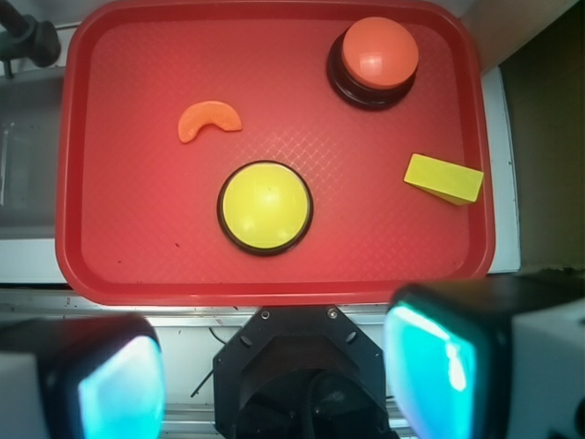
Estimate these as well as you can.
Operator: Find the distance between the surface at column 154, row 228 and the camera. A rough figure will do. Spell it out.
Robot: thirty centimetres
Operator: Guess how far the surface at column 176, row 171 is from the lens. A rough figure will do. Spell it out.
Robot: thirty-one centimetres
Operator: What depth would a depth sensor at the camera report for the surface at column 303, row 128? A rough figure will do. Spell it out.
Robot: thirty-two centimetres
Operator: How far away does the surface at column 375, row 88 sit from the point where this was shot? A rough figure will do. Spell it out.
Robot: thirty centimetres
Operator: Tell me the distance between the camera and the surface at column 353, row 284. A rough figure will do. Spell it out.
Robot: thirty centimetres
